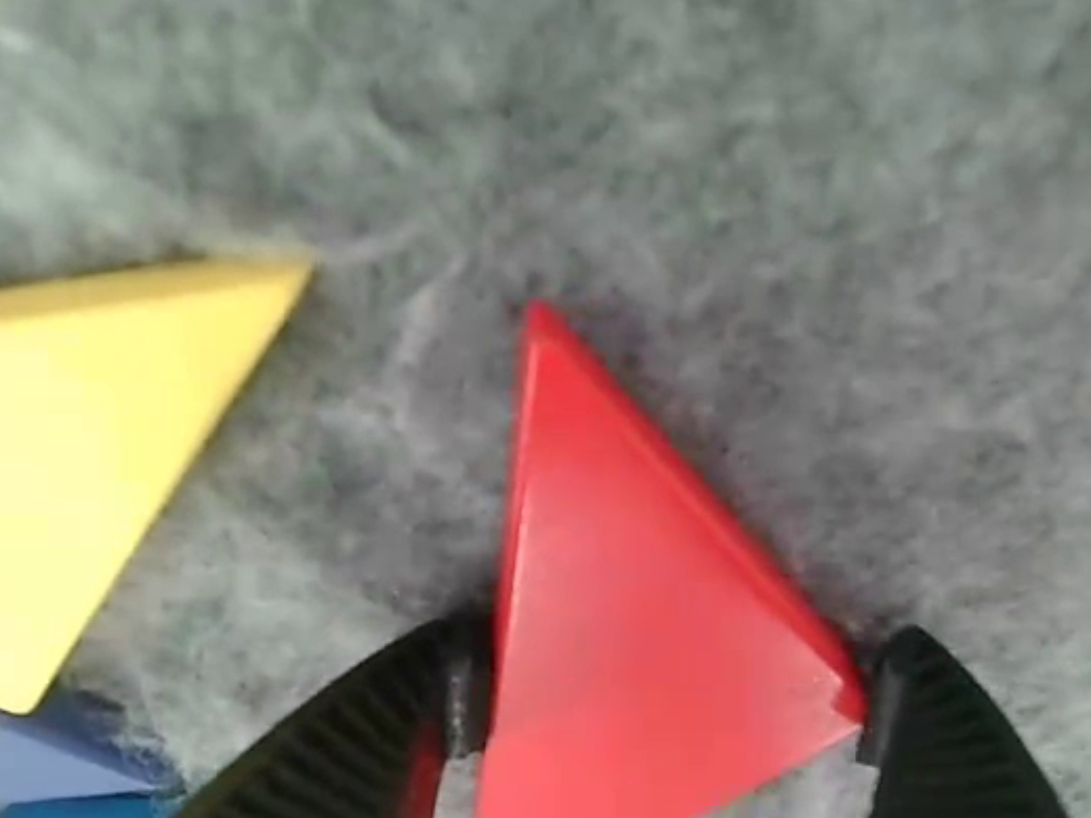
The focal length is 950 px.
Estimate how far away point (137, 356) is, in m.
0.095
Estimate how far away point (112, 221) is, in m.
0.093
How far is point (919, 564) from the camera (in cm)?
11.6
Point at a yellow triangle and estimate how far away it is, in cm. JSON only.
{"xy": [51, 409], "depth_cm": 9.8}
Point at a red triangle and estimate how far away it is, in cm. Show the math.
Pixel: (671, 676)
Opposite edges: (499, 615), (844, 652)
Size in the image = √((844 − 499)² + (652 − 615)²) = 347 px
Actual size ≈ 4.3 cm
Distance from the camera = focal length × actual size ÷ size in the image = 950 × 4.3 ÷ 347 = 11.8 cm
